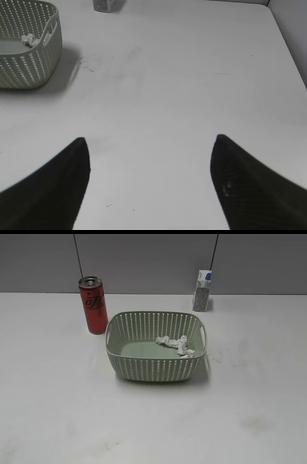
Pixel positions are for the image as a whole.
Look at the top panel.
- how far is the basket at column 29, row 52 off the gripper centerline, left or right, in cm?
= left by 16.5
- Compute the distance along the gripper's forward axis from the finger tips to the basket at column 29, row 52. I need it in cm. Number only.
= 23.4
